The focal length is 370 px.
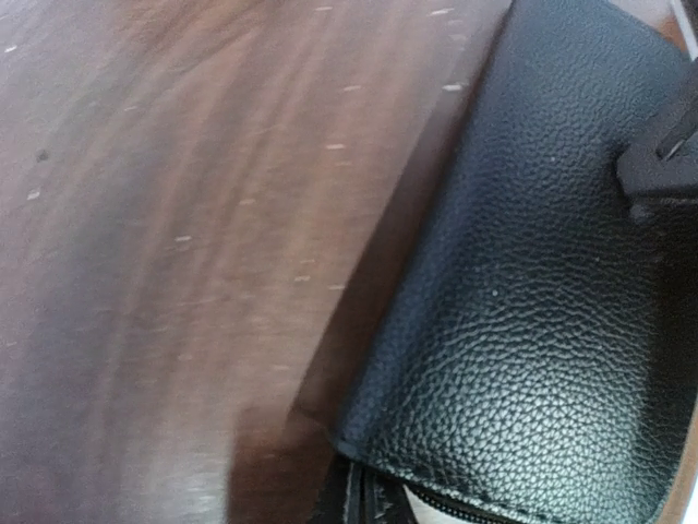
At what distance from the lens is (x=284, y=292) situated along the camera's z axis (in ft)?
0.343

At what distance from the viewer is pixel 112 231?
0.101m

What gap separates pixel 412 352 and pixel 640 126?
0.124 metres

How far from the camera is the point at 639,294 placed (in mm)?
89

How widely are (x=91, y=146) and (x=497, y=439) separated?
0.526 feet

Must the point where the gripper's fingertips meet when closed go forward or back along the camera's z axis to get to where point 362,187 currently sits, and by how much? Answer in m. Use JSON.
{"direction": "forward", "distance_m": 0.021}

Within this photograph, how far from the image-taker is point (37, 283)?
94 millimetres

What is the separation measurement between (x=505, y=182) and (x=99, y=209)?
0.129m

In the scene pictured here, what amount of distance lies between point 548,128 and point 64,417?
0.601ft

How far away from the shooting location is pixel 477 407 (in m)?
0.079

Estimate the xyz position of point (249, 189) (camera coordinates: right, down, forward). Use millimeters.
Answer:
(-34, -26, 110)

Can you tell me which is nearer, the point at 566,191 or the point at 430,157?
the point at 566,191

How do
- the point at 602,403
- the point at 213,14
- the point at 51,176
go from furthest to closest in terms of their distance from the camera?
1. the point at 213,14
2. the point at 51,176
3. the point at 602,403

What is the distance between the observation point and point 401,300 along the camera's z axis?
0.283 ft

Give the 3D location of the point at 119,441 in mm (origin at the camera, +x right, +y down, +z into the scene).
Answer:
(-73, 52, 88)

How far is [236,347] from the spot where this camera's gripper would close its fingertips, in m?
0.048

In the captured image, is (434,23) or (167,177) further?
(434,23)

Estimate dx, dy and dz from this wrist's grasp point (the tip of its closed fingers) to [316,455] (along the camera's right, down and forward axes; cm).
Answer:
(-1.3, -0.1, 0.3)

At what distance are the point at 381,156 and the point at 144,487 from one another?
0.131 metres

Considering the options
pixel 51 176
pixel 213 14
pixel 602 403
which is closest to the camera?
pixel 602 403

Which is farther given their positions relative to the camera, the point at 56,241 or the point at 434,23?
the point at 434,23

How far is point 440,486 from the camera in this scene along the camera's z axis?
75 mm

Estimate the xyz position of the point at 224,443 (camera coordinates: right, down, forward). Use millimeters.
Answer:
(-39, 49, 93)

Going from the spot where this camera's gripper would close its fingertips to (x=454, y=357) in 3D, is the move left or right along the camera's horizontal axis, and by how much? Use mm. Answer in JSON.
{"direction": "right", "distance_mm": 21}

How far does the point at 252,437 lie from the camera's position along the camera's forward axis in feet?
0.311

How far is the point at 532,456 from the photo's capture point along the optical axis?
0.252 feet

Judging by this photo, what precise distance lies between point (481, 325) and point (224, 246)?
0.248ft
